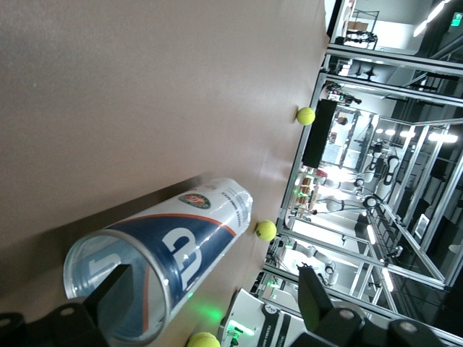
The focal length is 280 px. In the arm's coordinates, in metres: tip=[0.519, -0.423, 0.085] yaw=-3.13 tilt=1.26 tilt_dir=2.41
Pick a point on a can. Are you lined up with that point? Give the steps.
Can: at (172, 242)
Where the gripper would land if it went straight down: (174, 265)
Offset right in the picture ≈ 0.013 m
Offset up in the picture ≈ 0.002 m
Picture right, in the arm's axes = (cos(yaw), sin(yaw)) = (cos(-3.13), sin(-3.13)) = (-1.000, -0.012)
Picture up, in the arm's axes = (-sin(yaw), cos(yaw)) = (0.012, -1.000)
Move = offset right × picture right + offset up × picture up = 0.013 × (-1.000, -0.012) + 0.002 × (0.012, -1.000) = (-0.013, -0.002) m
Target = tip + move = (0.519, -0.423) + (-0.013, -0.002) = (0.506, -0.425) m
Distance to move = √((-0.013)² + (-0.002)²) = 0.013 m
Lined up (within 0.02 m)? 0.013 < 0.02, so yes
